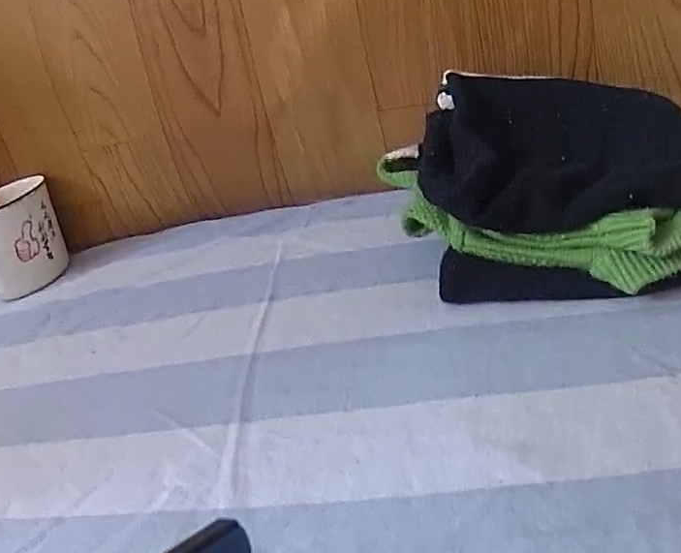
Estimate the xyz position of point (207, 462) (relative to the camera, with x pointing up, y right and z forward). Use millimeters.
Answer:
(-87, -66, 336)

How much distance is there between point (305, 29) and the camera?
1.754ft

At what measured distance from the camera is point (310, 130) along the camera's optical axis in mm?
575

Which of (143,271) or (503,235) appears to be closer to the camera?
(503,235)

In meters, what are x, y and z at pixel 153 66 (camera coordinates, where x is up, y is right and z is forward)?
(0.170, -0.156, 0.557)

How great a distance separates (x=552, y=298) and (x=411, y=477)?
0.460 feet

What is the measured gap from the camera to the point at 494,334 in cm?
36.7

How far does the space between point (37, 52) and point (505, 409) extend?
0.48 metres

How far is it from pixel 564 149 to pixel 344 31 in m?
0.21

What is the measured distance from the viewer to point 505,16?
51.5cm

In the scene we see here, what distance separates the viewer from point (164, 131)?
58.4 centimetres

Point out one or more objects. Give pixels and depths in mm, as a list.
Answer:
- striped bed (469, 428): 309 mm

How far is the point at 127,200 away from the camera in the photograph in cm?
62.5

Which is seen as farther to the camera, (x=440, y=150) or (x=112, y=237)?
(x=112, y=237)

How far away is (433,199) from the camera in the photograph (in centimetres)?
38.6

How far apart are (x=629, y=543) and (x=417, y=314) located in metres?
0.20

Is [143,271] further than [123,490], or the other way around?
[143,271]

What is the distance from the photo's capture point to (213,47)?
21.54 inches
